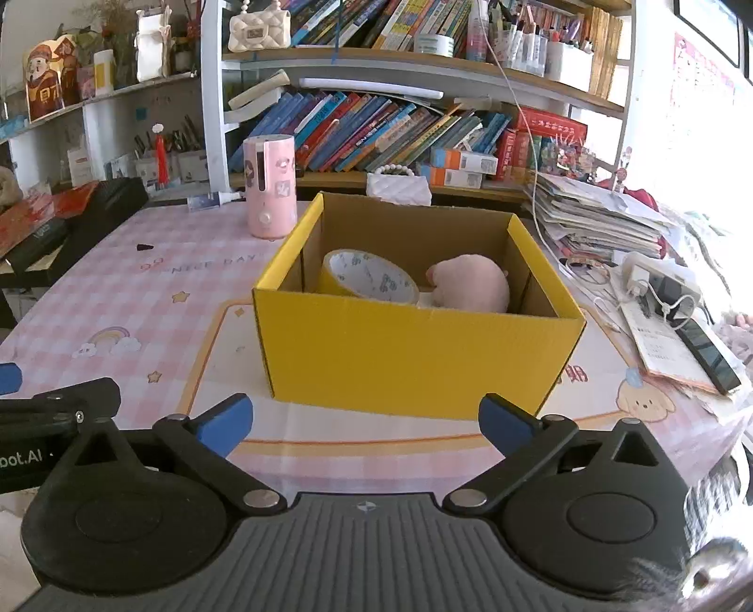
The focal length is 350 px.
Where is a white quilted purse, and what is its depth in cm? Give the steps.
Location: (399, 188)
Edge pixels: (367, 181), (430, 191)
Span in the image = sqrt((430 - 367)**2 + (191 - 181)**2) = 64 px
Physical span ~ 12.4 cm
Depth = focal length * physical span / span in the image = 350 * 12.4 / 64 = 67.8 cm
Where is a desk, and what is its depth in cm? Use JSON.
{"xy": [140, 301], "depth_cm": 40.4}
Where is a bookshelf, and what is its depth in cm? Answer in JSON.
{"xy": [376, 65], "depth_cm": 63.8}
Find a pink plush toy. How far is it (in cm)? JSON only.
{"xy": [470, 290], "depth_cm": 32.1}
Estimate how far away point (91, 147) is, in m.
0.648
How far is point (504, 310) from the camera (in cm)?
33.2
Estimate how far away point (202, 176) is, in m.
0.810
